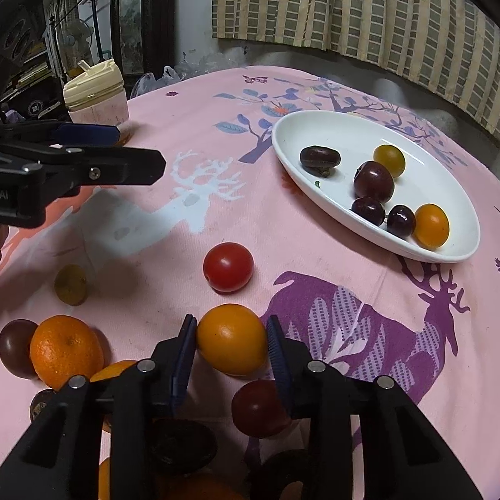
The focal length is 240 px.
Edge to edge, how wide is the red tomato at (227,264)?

Approximately 3.0 cm.

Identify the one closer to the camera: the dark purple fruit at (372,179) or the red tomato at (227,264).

The red tomato.

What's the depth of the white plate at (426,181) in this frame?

Approximately 21.4 cm.

